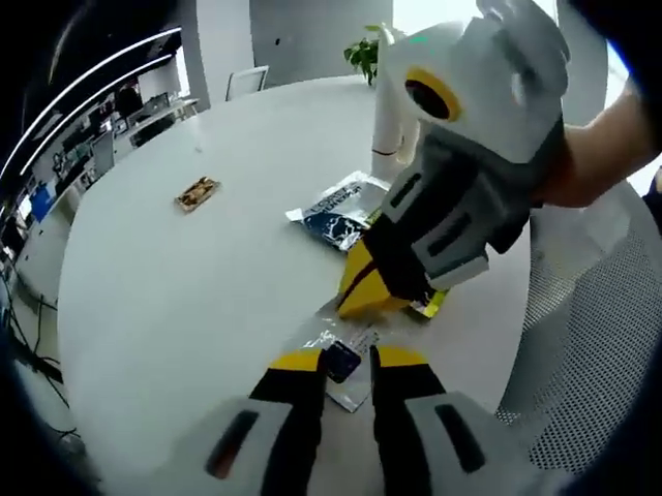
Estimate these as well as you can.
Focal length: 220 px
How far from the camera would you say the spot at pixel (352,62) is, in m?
approximately 0.767 meters
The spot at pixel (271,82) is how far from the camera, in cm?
approximately 262.4 centimeters
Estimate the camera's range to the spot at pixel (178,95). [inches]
approximately 117.1 inches
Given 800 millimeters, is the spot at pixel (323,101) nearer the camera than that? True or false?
true
